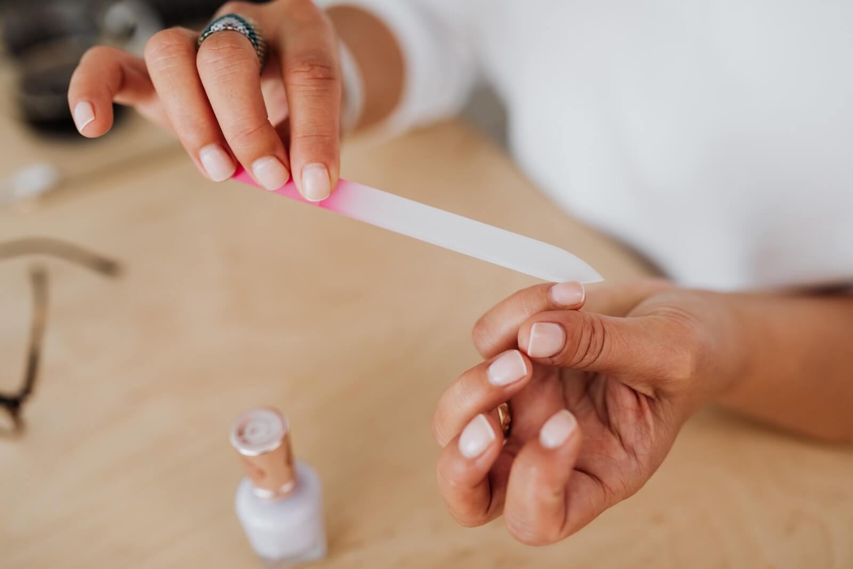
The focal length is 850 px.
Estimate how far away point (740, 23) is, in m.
0.36
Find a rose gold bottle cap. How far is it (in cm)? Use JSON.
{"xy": [265, 451], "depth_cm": 27.7}
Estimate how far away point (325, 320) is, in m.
0.40
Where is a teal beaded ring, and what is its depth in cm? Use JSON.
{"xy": [241, 28], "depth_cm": 30.6}
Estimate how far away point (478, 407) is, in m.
0.26
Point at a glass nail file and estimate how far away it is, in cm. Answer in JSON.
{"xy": [449, 231], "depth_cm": 27.0}
